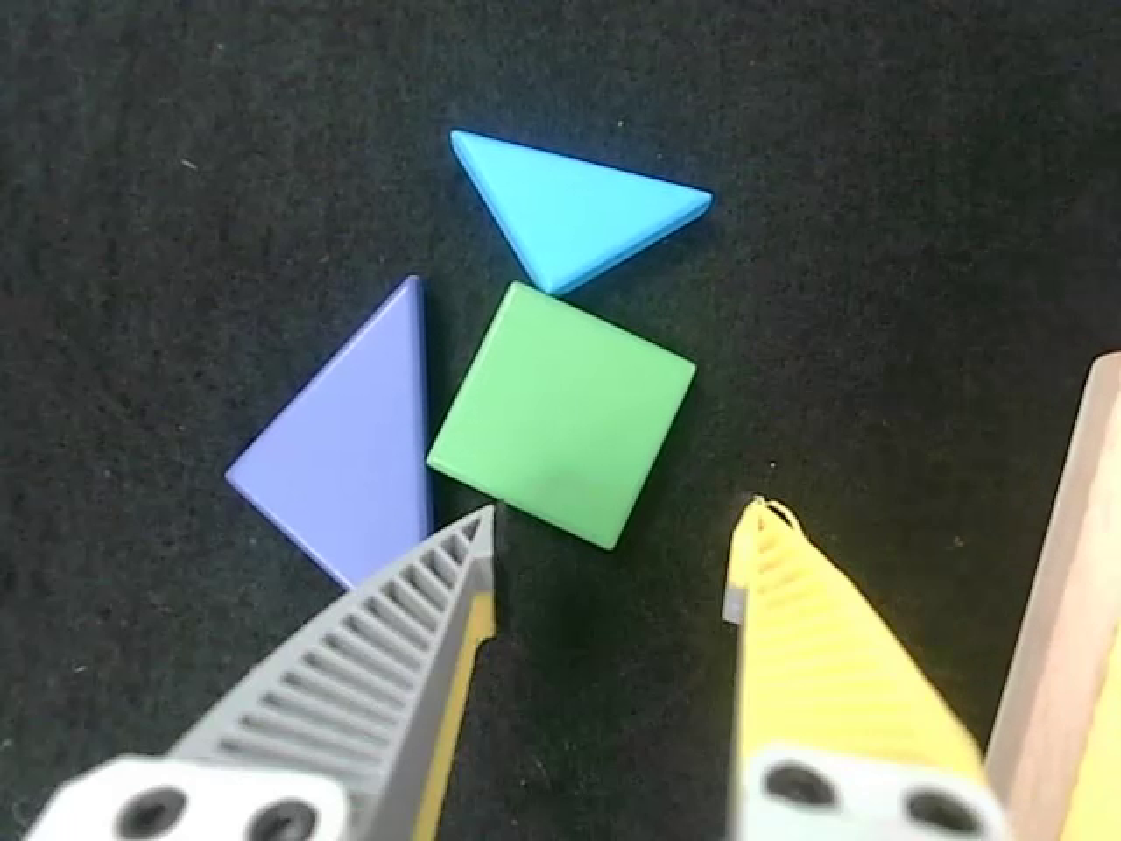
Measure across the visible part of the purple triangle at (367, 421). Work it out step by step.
Actual size ≈ 2.6 cm
Edges: (316, 373), (428, 479)
Size in pixels = √((428 - 316)² + (479 - 373)²) = 154 px
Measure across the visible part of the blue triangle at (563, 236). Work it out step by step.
Actual size ≈ 2.3 cm
Edges: (550, 292), (582, 161)
Size in pixels = √((582 - 550)² + (292 - 161)²) = 135 px
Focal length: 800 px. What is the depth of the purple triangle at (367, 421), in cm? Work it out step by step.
Depth = focal length · actual size / size in pixels = 800 · 2.6 / 154 = 13.5 cm
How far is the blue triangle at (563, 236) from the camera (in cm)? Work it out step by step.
Depth = focal length · actual size / size in pixels = 800 · 2.3 / 135 = 13.6 cm
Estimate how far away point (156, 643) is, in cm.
14.0
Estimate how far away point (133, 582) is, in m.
0.141
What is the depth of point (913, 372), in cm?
14.1
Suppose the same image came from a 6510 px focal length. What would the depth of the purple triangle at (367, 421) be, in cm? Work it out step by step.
Depth = focal length · actual size / size in pixels = 6510 · 2.6 / 154 = 109.9 cm
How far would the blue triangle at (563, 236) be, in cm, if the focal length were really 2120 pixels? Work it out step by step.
Depth = focal length · actual size / size in pixels = 2120 · 2.3 / 135 = 36.1 cm
